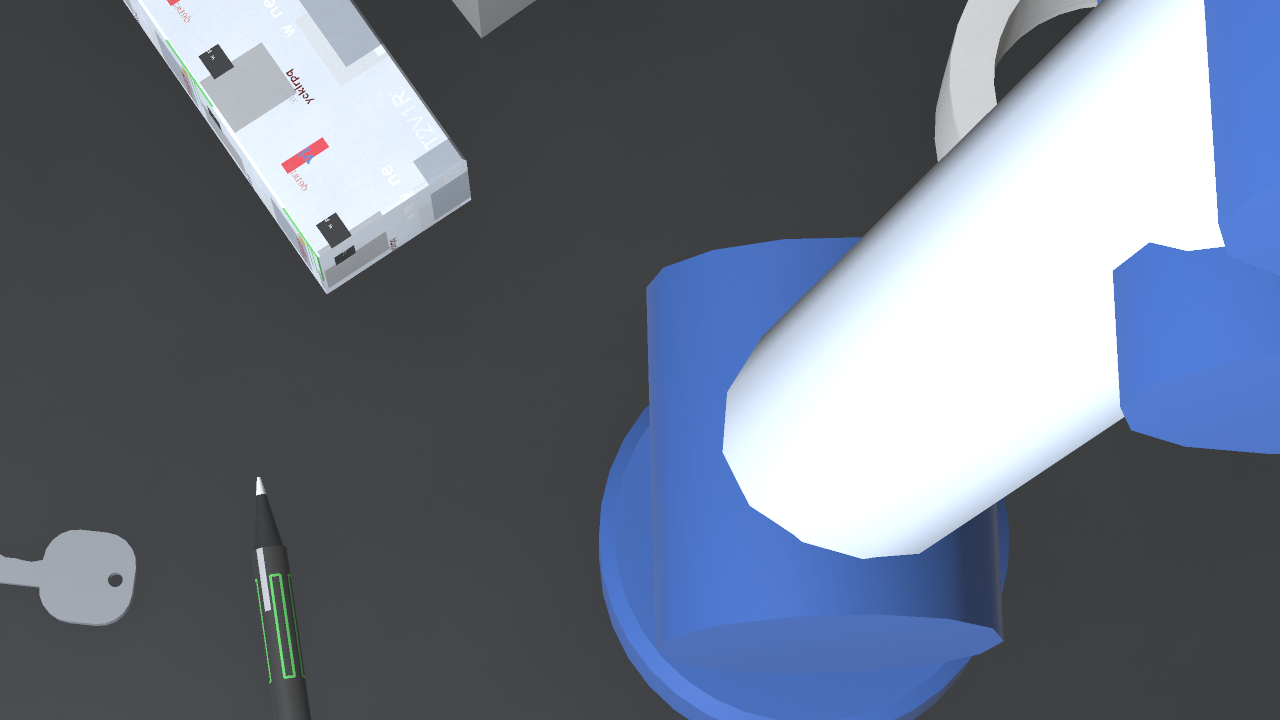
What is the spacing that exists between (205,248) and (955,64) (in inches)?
8.42

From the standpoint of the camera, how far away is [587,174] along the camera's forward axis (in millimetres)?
1059

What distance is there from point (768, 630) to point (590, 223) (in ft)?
0.671

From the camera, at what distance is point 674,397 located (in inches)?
35.40

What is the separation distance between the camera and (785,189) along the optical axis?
1.058 meters

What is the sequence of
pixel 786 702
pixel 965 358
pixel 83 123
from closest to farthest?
pixel 965 358
pixel 786 702
pixel 83 123

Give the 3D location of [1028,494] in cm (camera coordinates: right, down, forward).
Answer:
(10.6, 3.7, 103.8)

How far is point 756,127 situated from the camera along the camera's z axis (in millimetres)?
1063

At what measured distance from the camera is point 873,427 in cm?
78.9

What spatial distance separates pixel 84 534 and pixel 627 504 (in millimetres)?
151

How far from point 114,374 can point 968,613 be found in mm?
280

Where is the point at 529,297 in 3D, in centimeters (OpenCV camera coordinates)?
(-3.1, -1.7, 105.0)

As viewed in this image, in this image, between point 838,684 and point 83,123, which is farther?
point 83,123

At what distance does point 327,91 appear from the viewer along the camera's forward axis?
1.023 m

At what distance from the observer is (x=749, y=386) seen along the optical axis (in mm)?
864

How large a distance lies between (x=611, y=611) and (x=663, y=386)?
0.120 metres

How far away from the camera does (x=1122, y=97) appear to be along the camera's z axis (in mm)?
625

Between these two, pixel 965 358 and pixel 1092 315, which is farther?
pixel 965 358

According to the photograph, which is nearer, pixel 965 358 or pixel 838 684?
pixel 965 358

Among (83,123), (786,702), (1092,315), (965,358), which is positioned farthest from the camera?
(83,123)

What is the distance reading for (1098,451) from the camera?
1041 mm

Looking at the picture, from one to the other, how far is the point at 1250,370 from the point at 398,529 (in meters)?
0.439

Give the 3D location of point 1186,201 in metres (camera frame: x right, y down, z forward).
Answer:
(0.090, -0.026, 0.623)
